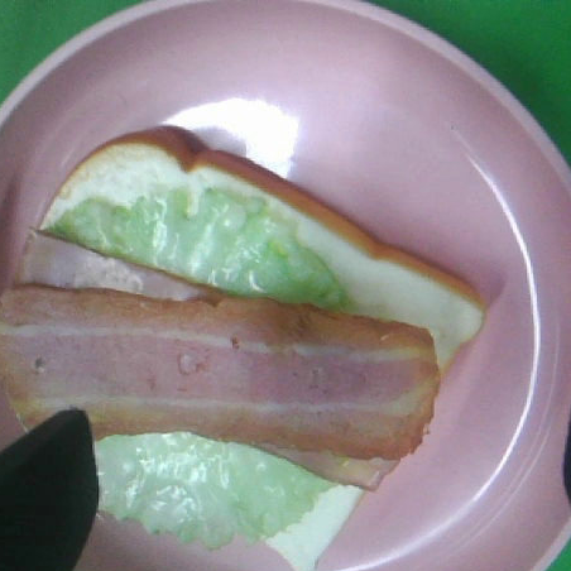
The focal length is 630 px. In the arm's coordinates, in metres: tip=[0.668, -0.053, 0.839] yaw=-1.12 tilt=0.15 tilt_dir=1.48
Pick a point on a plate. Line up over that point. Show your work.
Plate: pixel (345, 97)
Spot straight below the gripper: (341, 327)
Error right in the image: about -0.003 m
Error up in the image: about 0.063 m
Image right, in the arm's axes = (cos(yaw), sin(yaw)) = (cos(-1.12), sin(-1.12)) = (0.436, -0.900)
Image up, in the arm's axes = (-sin(yaw), cos(yaw)) = (0.900, 0.436)
Move = error right * image right + error up * image up = -0.003 * (0.436, -0.900) + 0.063 * (0.900, 0.436) = (0.055, 0.030) m
Target = tip + move = (0.668, -0.053) + (0.055, 0.030) = (0.723, -0.023) m
Distance to move = sqrt(0.055^2 + 0.030^2) = 0.063 m
Lined up to begin with (within 0.02 m)? 0.063 >= 0.02, so no
